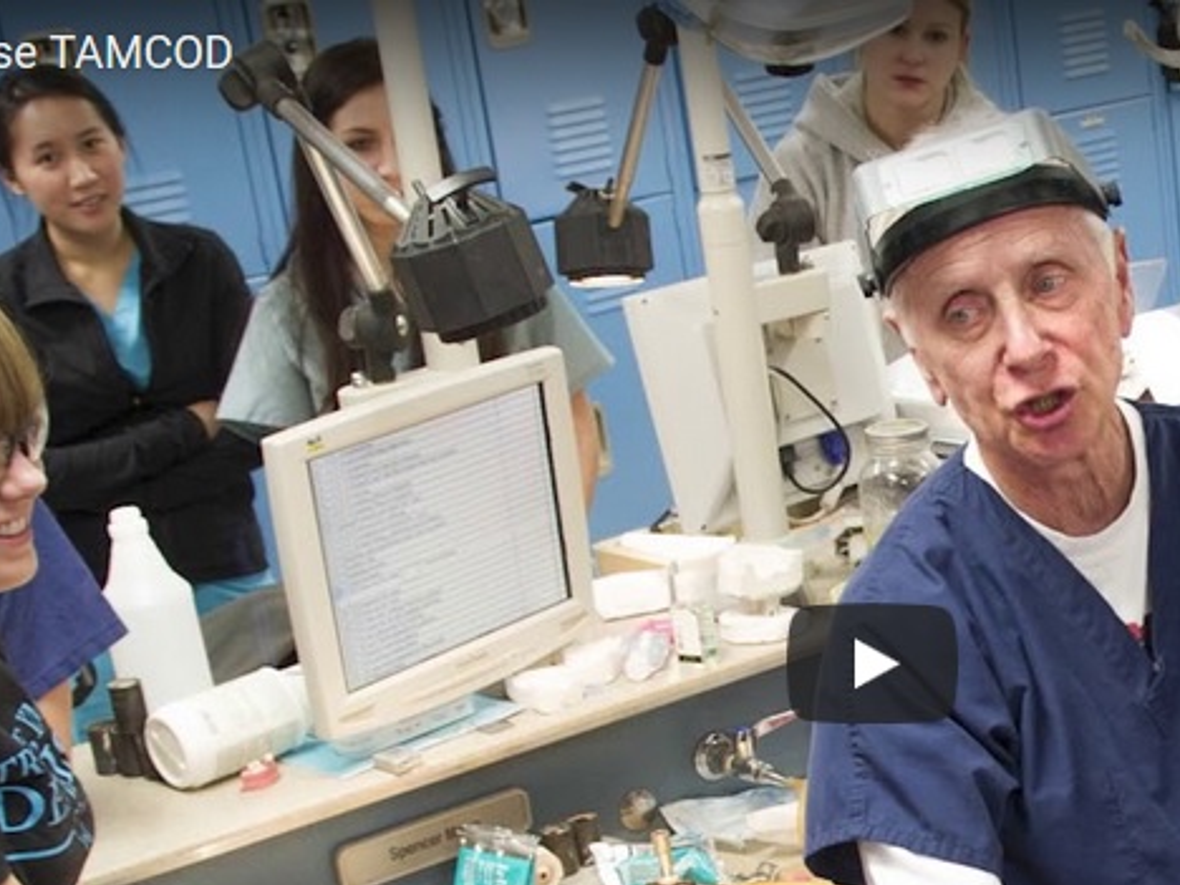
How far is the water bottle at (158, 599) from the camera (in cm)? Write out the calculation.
Edges: (124, 506), (171, 704)
Physical size ~ 23.3 cm
Size in pixels = sqrt((171 - 124)**2 + (704 - 506)**2) = 204 px
Focal length ~ 2100 px
Distance = focal length * physical size / size in pixels = 2100 * 23.3 / 204 = 239.9 cm
